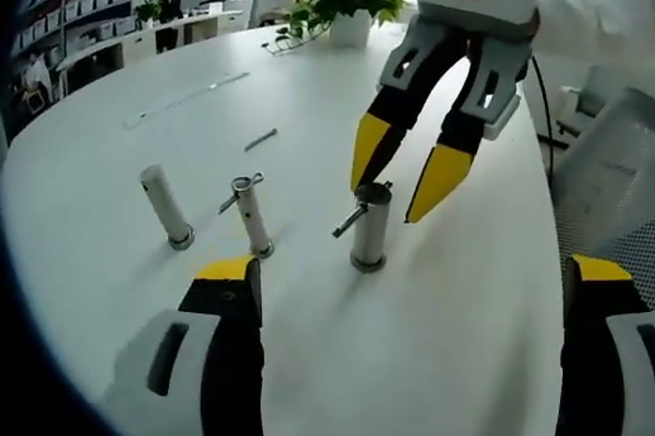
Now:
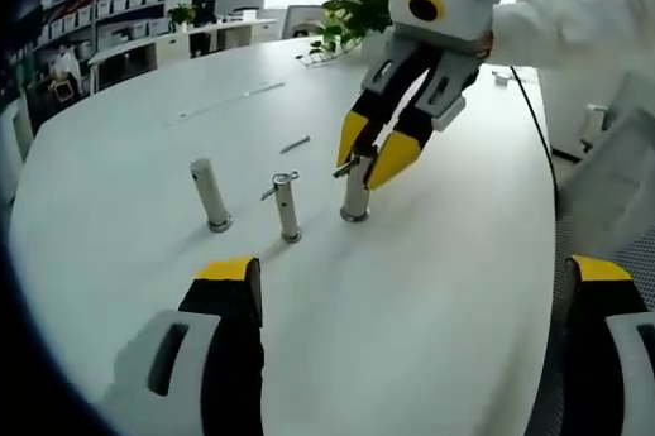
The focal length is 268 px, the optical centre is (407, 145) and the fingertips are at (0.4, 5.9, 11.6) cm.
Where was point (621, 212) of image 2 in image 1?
[616, 202]
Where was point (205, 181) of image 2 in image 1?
[158, 192]
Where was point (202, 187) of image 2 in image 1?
[156, 199]
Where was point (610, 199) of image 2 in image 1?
[602, 186]
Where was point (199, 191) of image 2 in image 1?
[152, 204]
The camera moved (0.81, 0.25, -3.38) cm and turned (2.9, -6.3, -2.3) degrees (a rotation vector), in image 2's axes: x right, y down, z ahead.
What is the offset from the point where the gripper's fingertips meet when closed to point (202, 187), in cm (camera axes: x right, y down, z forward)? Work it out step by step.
Same point in image 1: (156, 199)
Lens distortion: too large to triangulate
Depth by eye ≈ 16.7 cm
Right of the camera ≈ -16.5 cm
Down from the camera ≈ 3.4 cm
Offset = (right, down, depth) − fingertips = (-16.5, 3.4, 16.7) − (0.4, 5.9, 11.6) = (-16.9, -2.5, 5.1) cm
Would the fingertips close on that exact spot? no
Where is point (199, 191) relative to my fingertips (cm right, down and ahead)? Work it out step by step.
Same point in image 1: (152, 204)
Lens distortion: too large to triangulate
Depth by eye ≈ 16.9 cm
Right of the camera ≈ -17.3 cm
Down from the camera ≈ 3.8 cm
Offset = (right, down, depth) − fingertips = (-17.3, 3.8, 16.9) − (0.4, 5.9, 11.6) = (-17.7, -2.1, 5.3) cm
Would the fingertips close on that exact spot? no
